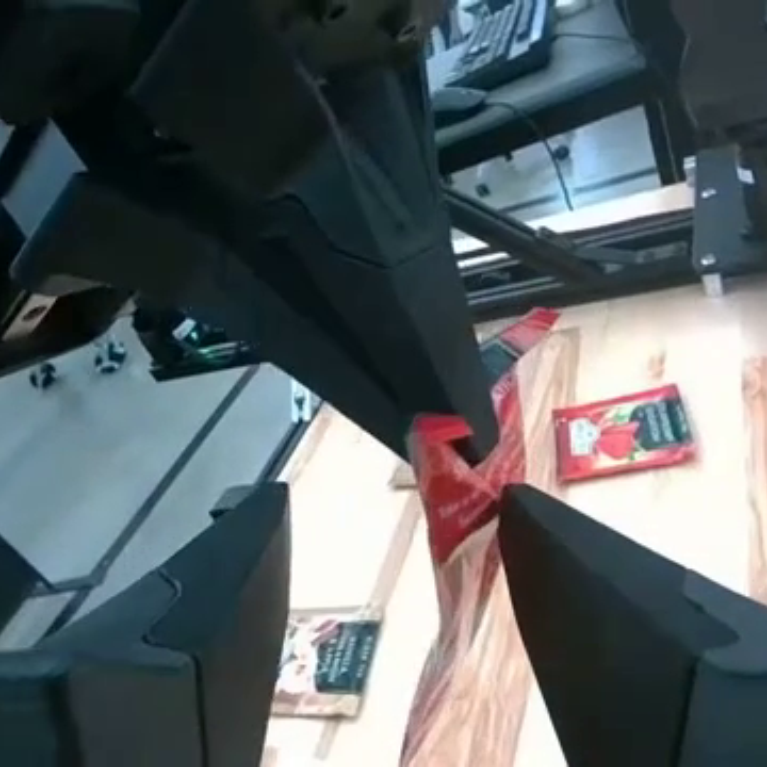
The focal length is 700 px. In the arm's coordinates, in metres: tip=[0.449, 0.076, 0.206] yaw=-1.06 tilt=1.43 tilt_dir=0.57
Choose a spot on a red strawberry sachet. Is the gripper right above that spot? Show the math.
Red strawberry sachet: pixel (629, 433)
Spot straight below the gripper: (411, 537)
Error right in the image ~ 0.093 m
Error up in the image ~ 0.254 m
Image right, in the arm's axes = (cos(yaw), sin(yaw)) = (cos(-1.06), sin(-1.06)) = (0.489, -0.872)
Image up, in the arm's axes = (-sin(yaw), cos(yaw)) = (0.872, 0.489)
Move = error right * image right + error up * image up = 0.093 * (0.489, -0.872) + 0.254 * (0.872, 0.489) = (0.267, 0.043) m
Goal = tip + move = (0.449, 0.076) + (0.267, 0.043) = (0.716, 0.119) m
Distance to move = sqrt(0.267**2 + 0.043**2) = 0.270 m
Lined up (within 0.02 m)? 0.270 >= 0.02, so no
